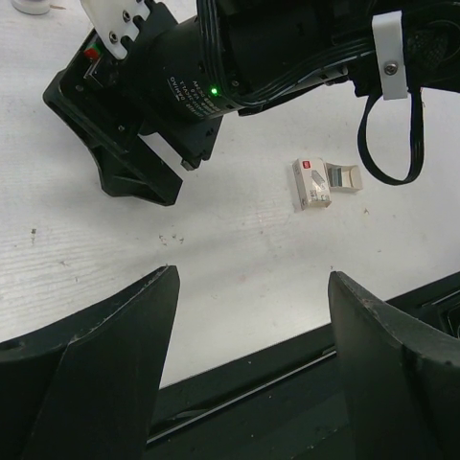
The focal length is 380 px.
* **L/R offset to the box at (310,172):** 0.050 metres right
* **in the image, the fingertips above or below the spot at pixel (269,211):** below
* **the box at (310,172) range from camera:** 0.404 metres
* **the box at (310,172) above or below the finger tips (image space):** above
